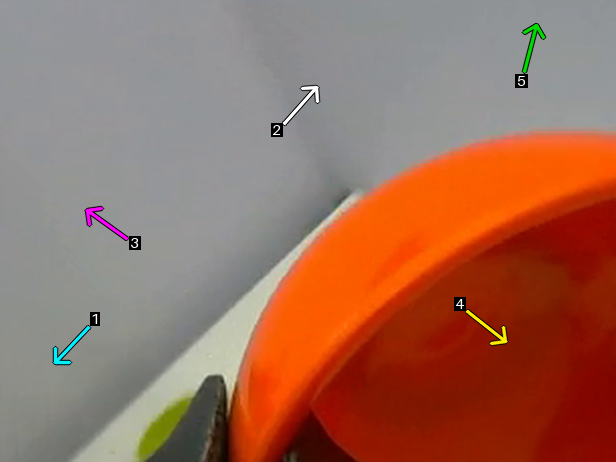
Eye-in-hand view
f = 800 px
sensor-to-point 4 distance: 17cm
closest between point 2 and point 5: point 5
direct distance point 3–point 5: 53cm
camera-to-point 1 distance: 92cm
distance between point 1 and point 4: 84cm
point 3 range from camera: 93cm
